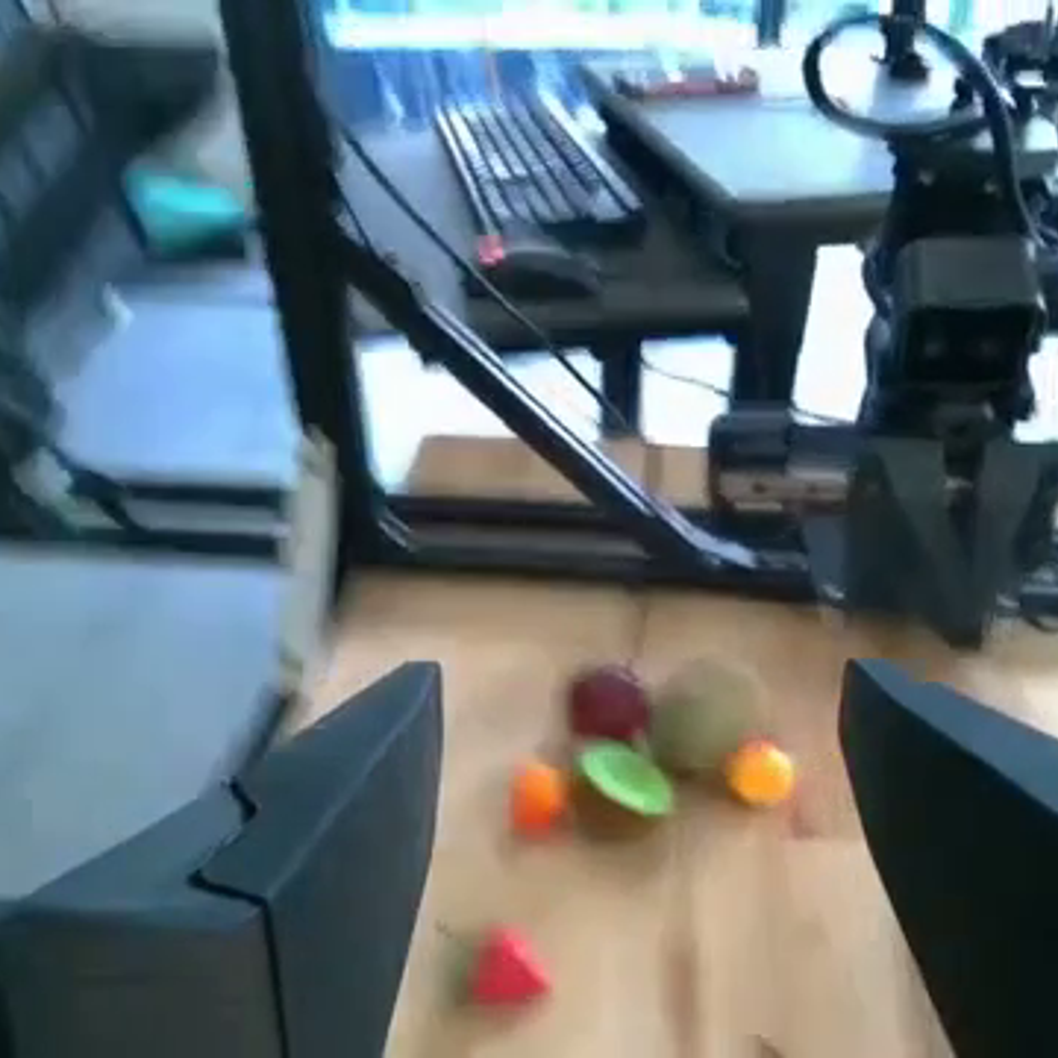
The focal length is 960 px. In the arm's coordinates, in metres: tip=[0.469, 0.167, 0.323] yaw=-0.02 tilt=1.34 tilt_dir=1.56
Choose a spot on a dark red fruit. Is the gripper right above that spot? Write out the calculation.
Dark red fruit: pixel (612, 709)
Going straight down, the gripper lands: below the picture
Offset right in the picture ~ -0.003 m
Offset up in the picture ~ 0.280 m
Picture right, in the arm's axes = (cos(yaw), sin(yaw)) = (cos(-0.02), sin(-0.02)) = (1.000, -0.020)
Picture up, in the arm's axes = (-sin(yaw), cos(yaw)) = (0.020, 1.000)
Move = offset right * picture right + offset up * picture up = -0.003 * (1.000, -0.020) + 0.280 * (0.020, 1.000) = (0.003, 0.280) m
Goal = tip + move = (0.469, 0.167) + (0.003, 0.280) = (0.472, 0.447) m
Length of the move = sqrt(0.003**2 + 0.280**2) = 0.280 m
Lined up (within 0.02 m)? 0.280 >= 0.02, so no
